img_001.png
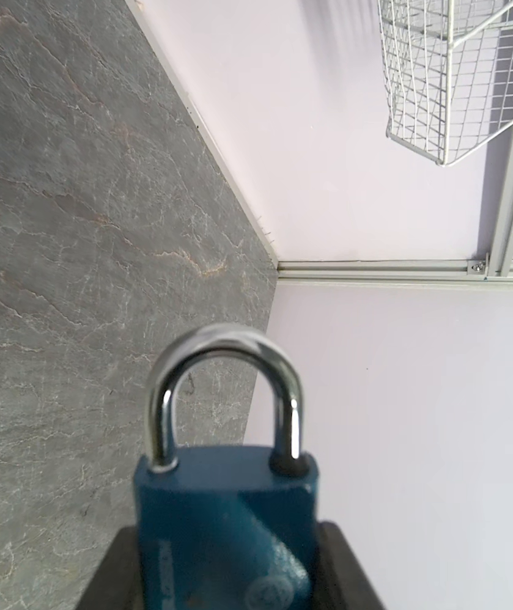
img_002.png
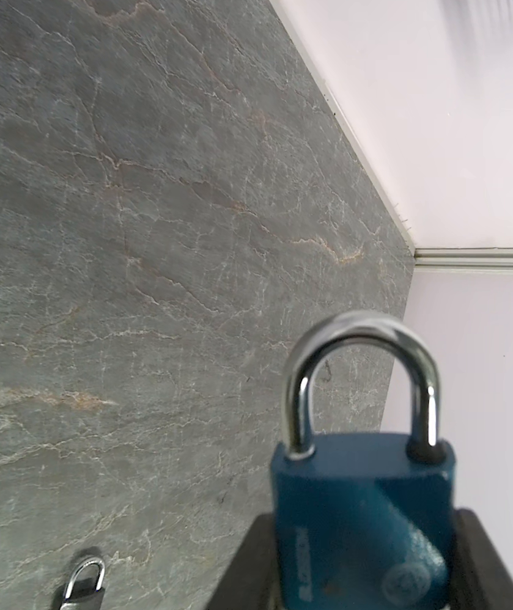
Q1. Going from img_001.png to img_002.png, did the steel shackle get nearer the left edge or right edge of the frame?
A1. Right edge.

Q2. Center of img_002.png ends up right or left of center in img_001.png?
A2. Left.

